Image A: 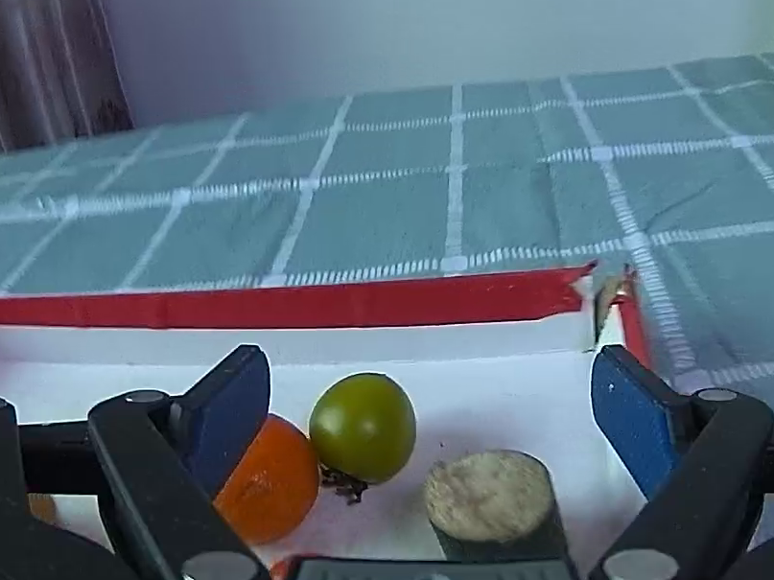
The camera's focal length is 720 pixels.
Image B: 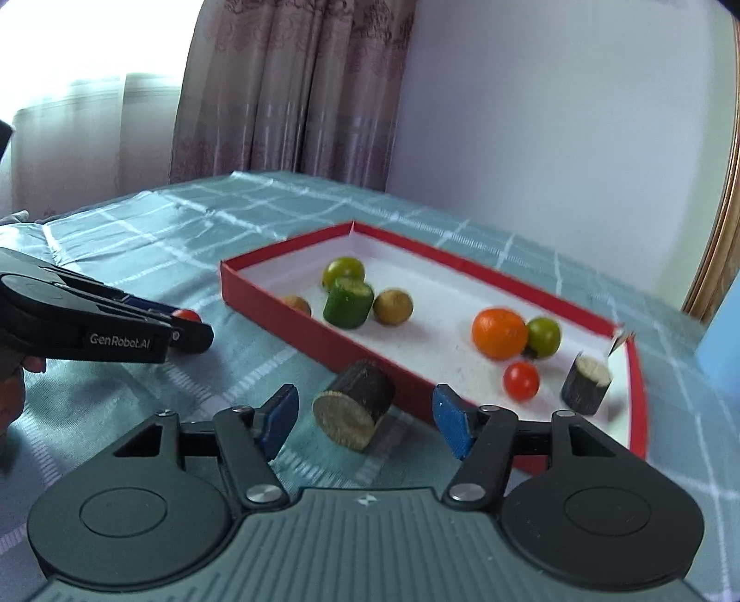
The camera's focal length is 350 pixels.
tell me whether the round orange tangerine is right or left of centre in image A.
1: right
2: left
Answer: 2
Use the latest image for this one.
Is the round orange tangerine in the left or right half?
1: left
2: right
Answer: 2
